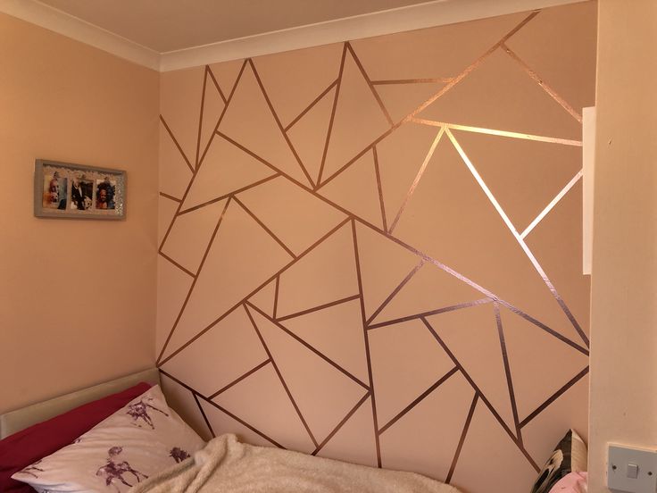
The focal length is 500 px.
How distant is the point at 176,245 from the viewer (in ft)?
9.19

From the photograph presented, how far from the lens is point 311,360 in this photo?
8.00 feet

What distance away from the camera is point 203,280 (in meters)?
2.72

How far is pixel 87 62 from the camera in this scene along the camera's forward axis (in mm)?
2436

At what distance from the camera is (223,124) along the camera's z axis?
2.65m

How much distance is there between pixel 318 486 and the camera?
209 centimetres

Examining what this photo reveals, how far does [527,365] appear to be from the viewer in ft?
6.61

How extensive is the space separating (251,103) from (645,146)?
1.93 metres

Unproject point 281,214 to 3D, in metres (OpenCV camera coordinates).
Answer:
(-0.24, -0.16, 2.51)

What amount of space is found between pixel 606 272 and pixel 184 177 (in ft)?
7.36

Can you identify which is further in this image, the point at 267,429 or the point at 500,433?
the point at 267,429

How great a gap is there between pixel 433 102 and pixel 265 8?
0.85m

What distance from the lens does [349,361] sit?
235cm

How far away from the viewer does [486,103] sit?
2078mm

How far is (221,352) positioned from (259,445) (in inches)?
20.4

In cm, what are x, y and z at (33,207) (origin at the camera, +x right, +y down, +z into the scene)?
(-132, -17, 222)

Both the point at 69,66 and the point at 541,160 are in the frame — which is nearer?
the point at 541,160

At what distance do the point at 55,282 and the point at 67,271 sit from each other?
3.0 inches

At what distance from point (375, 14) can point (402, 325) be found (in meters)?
1.41

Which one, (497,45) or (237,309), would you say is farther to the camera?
(237,309)

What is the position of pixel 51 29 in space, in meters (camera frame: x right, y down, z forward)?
(-1.26, -0.99, 2.26)
